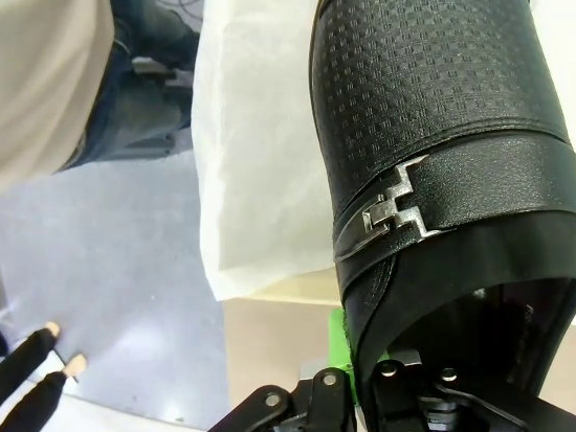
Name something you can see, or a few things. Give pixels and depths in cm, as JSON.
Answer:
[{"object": "buckle", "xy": [383, 213], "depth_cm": 10.5}]

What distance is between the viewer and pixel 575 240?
8.4cm

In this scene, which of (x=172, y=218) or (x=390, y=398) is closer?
(x=390, y=398)

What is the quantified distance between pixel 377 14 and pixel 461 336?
0.402 ft

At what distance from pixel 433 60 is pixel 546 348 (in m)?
0.10

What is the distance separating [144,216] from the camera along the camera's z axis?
1.37 meters

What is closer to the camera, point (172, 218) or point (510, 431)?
point (510, 431)

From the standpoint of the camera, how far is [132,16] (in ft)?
1.64

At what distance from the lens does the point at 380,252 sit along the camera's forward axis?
0.341 ft

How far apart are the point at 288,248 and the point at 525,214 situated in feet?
0.64

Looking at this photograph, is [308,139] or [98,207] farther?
[98,207]

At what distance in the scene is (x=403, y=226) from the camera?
9.9 cm

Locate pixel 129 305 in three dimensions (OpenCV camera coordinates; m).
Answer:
(-0.676, 0.374, 1.489)

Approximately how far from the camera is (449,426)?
0.310ft

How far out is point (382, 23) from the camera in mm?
112

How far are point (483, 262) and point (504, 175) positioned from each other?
0.02m

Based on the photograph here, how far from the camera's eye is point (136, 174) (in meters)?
1.33

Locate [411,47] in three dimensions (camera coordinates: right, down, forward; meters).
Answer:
(0.038, -0.053, 0.107)
